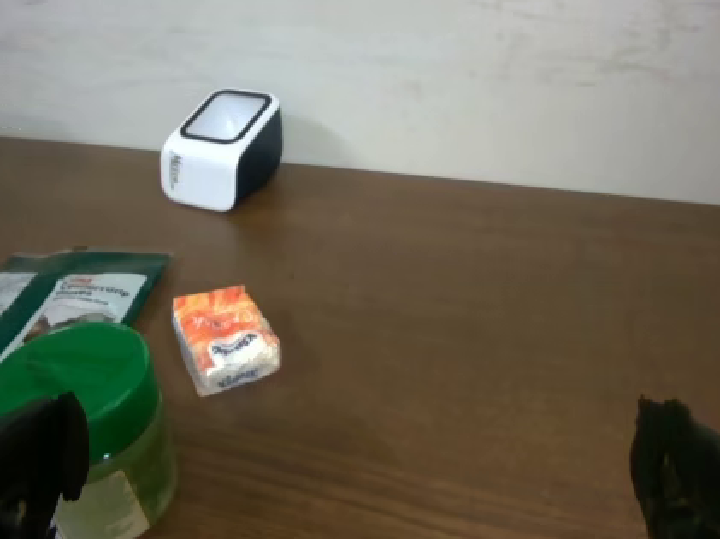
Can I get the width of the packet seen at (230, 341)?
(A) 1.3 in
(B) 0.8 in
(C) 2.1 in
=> C
